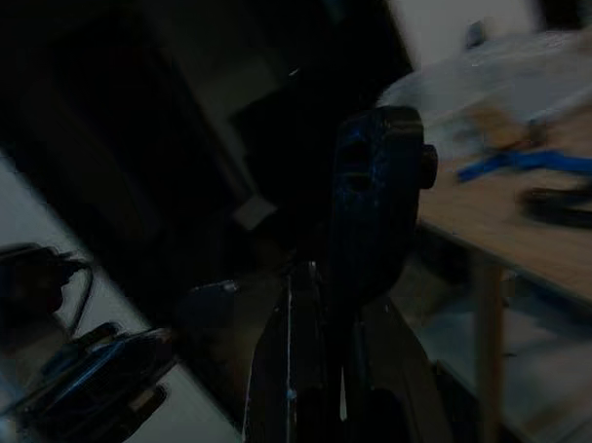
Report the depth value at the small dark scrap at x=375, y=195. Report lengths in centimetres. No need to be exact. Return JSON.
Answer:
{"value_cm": 6}
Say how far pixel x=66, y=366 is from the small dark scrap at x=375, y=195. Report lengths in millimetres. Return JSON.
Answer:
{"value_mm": 210}
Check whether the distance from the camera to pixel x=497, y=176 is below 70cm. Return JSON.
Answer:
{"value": true}
